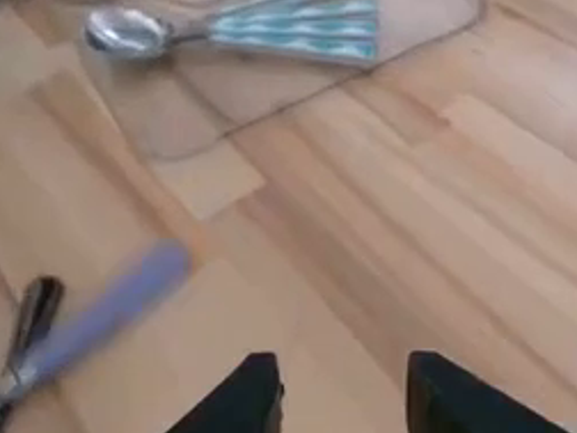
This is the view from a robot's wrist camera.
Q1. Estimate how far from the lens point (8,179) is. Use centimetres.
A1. 41.8

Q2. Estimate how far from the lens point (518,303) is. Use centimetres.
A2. 31.4

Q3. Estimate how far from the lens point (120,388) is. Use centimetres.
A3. 31.4

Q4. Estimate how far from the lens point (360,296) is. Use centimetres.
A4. 32.8

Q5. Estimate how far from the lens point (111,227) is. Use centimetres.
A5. 37.9

